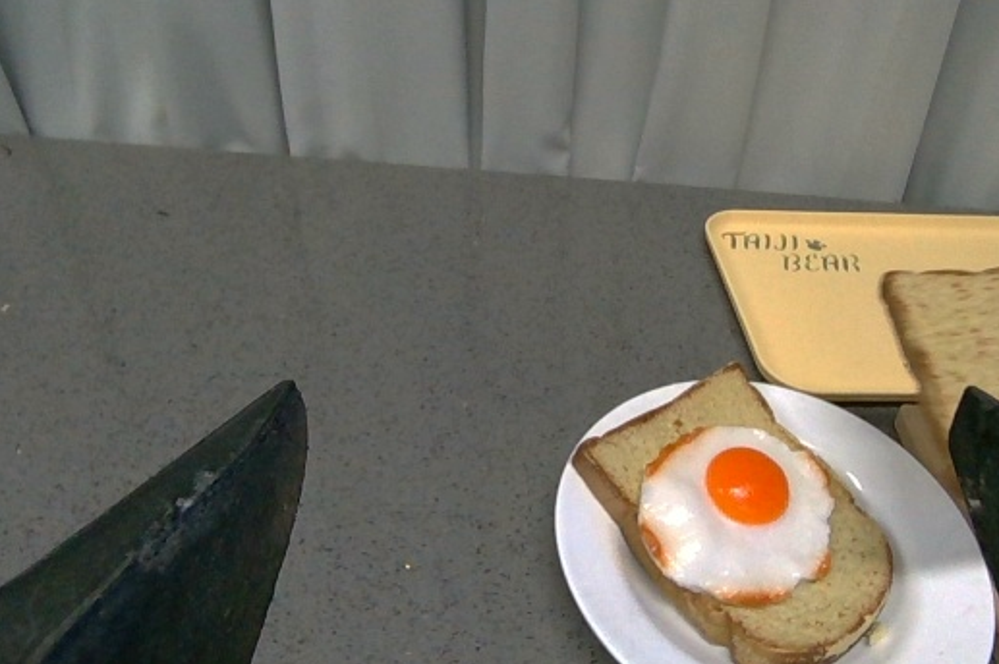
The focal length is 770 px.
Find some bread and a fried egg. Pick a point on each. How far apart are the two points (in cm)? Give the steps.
Bread: at (795, 636), depth ≈ 32.0 cm
Fried egg: at (735, 504), depth ≈ 33.9 cm
Difference in the image plane ≈ 5.3 cm
Depth difference = 33.9 - 32.0 = 1.9 cm
Straight-line distance = sqrt(difference in the image plane^2 + depth difference^2) = sqrt(5.3^2 + 1.9^2) = 5.6 cm
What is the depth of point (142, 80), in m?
0.731
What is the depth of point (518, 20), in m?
0.643
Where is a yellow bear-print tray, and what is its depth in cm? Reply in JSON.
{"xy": [799, 273], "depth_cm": 62.1}
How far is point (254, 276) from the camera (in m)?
0.575
